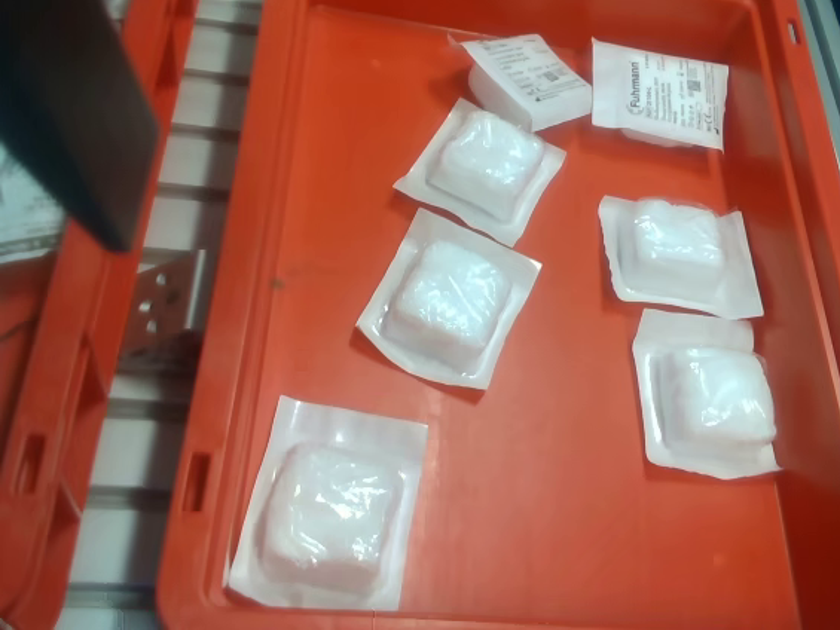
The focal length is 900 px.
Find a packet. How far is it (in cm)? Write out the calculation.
Pixel: (443, 306)
Edge pixels: (414, 373), (476, 235)
Size in pixels = √((476 - 414)² + (373 - 235)²) = 151 px
Actual size ≈ 7.9 cm
Depth = focal length · actual size / size in pixels = 900 · 7.9 / 151 = 47.1 cm
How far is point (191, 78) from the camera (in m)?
0.502
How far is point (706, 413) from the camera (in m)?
0.438
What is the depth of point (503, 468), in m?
0.424
